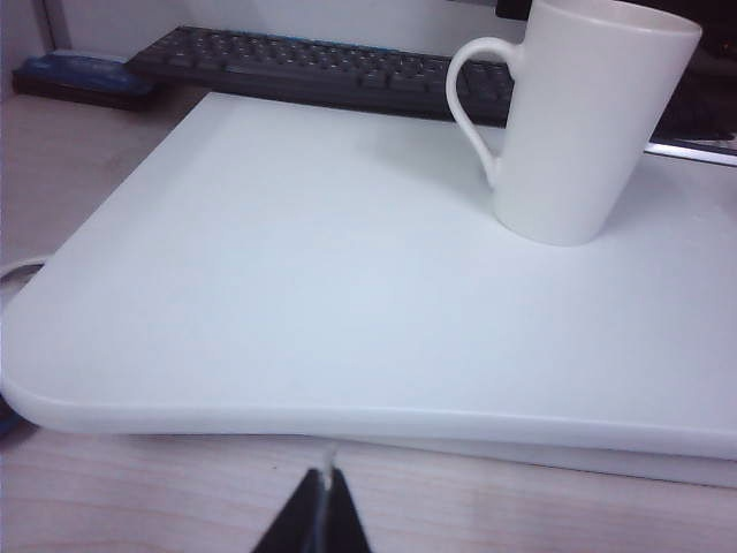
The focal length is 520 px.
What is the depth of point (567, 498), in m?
0.24
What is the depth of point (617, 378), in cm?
23.3
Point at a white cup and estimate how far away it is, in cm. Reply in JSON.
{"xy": [587, 121], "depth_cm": 26.8}
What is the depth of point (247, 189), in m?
0.33
